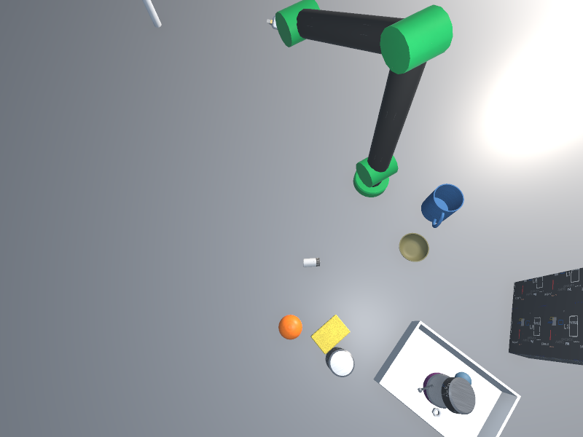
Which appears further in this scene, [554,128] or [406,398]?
[554,128]

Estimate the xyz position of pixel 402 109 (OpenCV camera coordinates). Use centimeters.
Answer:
(24.5, -24.0, 76.2)

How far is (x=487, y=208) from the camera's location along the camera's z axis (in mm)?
1118

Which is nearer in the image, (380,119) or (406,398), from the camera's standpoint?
(380,119)

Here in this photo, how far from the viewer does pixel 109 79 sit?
130.5cm

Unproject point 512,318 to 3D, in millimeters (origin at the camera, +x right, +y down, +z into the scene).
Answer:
(644, 292, 1006)

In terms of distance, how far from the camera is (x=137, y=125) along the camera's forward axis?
1.242 metres

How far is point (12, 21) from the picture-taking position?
1.404 meters

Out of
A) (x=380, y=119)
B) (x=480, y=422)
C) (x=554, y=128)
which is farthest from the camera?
(x=554, y=128)

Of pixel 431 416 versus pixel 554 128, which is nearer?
pixel 431 416

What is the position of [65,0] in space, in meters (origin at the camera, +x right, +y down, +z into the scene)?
(-0.934, -0.904, 1.432)

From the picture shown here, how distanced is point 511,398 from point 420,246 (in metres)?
0.455

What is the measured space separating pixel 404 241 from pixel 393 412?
0.485m

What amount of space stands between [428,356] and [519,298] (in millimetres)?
313

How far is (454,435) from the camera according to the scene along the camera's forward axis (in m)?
0.925

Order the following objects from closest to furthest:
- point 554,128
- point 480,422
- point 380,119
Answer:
point 380,119, point 480,422, point 554,128

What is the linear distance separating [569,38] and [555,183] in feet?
2.061

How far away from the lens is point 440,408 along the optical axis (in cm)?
94.4

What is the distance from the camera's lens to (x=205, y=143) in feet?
3.979

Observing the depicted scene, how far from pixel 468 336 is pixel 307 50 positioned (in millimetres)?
1133

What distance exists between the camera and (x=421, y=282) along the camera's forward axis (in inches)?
41.40

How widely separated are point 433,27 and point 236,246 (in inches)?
30.61

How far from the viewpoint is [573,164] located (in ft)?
3.799
